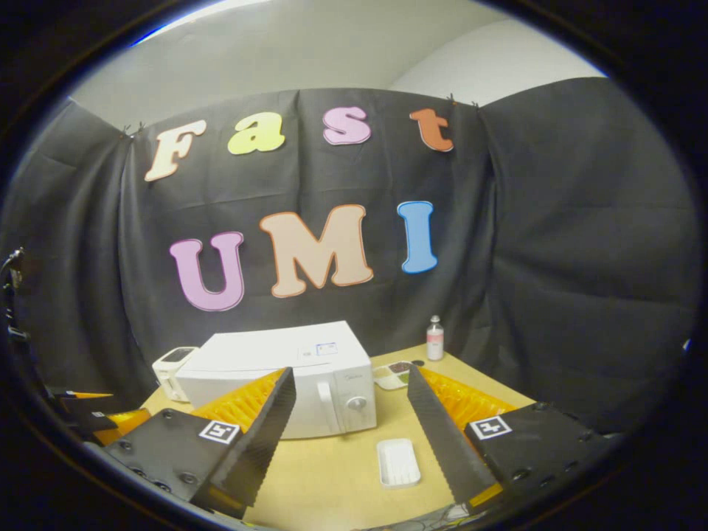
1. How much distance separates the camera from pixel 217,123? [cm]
66.3
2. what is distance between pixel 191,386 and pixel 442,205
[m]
1.032
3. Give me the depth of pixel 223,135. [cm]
67.6
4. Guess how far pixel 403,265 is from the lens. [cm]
85.7
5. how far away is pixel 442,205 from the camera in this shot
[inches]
34.5
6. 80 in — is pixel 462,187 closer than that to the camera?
yes
